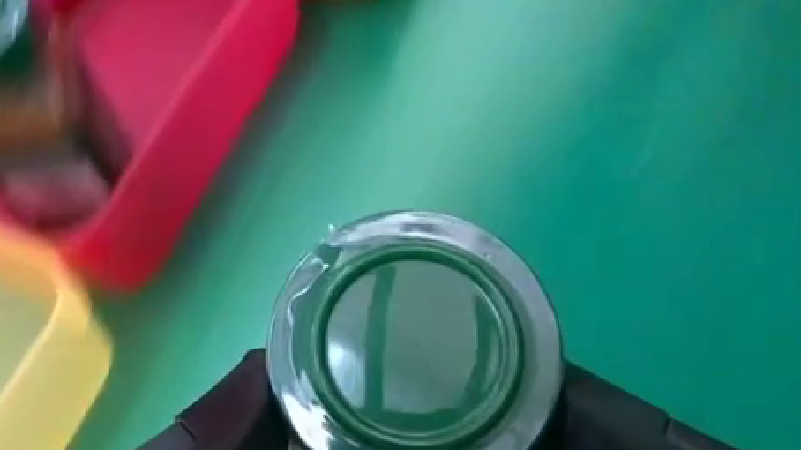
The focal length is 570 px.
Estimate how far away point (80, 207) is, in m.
0.215
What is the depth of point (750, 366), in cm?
23.3
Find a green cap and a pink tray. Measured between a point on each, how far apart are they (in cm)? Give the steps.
Green cap: pixel (415, 345), depth ~ 8.4 cm
Pink tray: pixel (184, 18), depth ~ 29.3 cm
Gap across the image ~ 17.1 cm
Depth gap = 29.3 - 8.4 = 20.9 cm
Distance = sqrt(gap across the image**2 + depth gap**2) = sqrt(17.1**2 + 20.9**2) = 27.0 cm
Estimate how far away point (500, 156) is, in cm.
26.8
